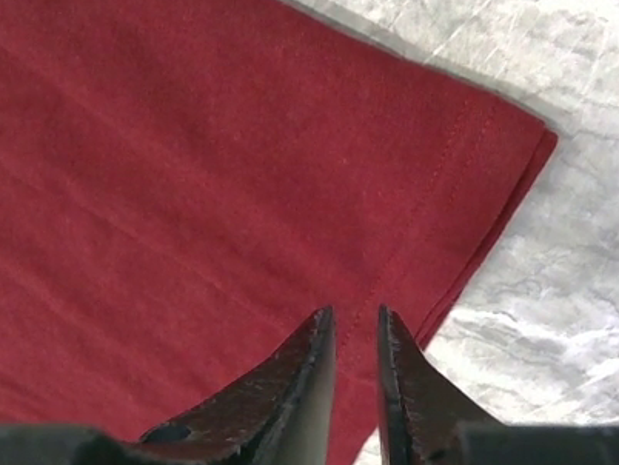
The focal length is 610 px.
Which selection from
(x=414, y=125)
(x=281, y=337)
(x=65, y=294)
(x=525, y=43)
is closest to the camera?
(x=525, y=43)

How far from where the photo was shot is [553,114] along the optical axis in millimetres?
158

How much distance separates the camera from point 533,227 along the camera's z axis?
178 mm

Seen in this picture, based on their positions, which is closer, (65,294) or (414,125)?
(414,125)

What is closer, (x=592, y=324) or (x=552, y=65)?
(x=552, y=65)

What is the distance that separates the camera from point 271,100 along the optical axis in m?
0.18

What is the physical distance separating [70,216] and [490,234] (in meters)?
0.15

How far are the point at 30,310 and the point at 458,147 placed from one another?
0.20 meters

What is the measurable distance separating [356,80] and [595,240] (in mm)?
85

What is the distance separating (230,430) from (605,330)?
0.509ft

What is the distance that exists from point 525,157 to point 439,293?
0.06 m

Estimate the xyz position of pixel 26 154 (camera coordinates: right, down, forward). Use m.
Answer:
(-0.099, -0.027, 0.226)

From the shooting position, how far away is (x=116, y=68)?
19.3 cm

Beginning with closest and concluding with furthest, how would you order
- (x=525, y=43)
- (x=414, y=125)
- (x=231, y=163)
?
(x=525, y=43) → (x=414, y=125) → (x=231, y=163)

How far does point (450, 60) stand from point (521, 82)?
2.0 centimetres

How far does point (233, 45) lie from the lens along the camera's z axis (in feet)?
0.58

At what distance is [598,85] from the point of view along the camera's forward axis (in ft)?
0.49

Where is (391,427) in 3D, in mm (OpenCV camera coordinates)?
(11, 26, 80)

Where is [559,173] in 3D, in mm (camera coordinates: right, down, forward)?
(71, -17, 166)

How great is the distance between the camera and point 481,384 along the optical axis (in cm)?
21.9

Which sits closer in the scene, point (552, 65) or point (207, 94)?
point (552, 65)

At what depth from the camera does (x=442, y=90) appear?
0.16 m

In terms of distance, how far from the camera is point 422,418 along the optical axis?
80 mm
